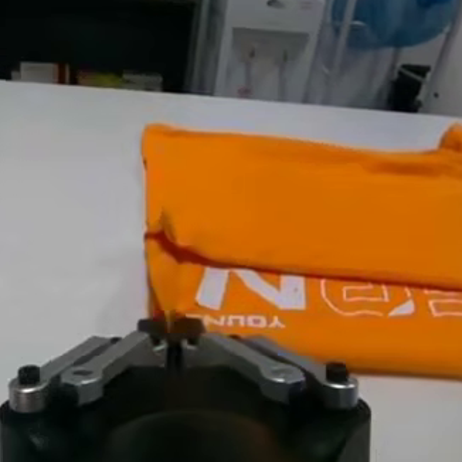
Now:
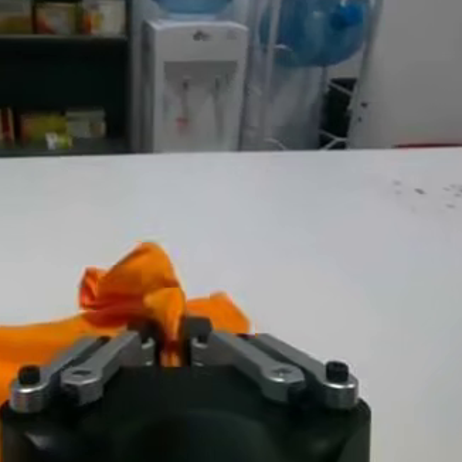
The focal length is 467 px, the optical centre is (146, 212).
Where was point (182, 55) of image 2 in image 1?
[252, 22]
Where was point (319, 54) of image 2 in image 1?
[397, 33]
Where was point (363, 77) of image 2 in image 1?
[439, 65]
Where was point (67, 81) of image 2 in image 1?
[127, 42]
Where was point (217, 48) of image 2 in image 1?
[290, 18]
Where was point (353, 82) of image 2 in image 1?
[426, 70]
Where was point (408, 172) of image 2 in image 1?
out of view
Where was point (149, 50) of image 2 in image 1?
[218, 15]
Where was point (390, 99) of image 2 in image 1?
[461, 94]
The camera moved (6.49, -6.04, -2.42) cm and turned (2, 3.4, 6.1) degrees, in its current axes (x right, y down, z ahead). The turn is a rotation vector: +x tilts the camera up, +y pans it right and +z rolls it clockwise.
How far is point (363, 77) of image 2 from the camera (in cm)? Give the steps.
Match in image 1: (439, 65)
Lens distortion: too large to triangulate
Estimated depth ≈ 157.9 cm
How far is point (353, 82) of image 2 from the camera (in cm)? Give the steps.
Match in image 1: (426, 70)
Lens distortion: small
With the camera's turn undone = (426, 70) rotated by (-2, -3.4, -6.1) degrees = (372, 66)
Shift in x = 372 − 353 = 19 px
Pixels from centre = 372 − 146 = 226 px
Depth = (focal length × move right − pixels from centre × move ahead) ÷ shift = (467 × 6.49 − 226 × (-2.42)) ÷ 19 = (3030.83 − (-546.92)) ÷ 19 = 3577.75 ÷ 19 = 188.3 cm
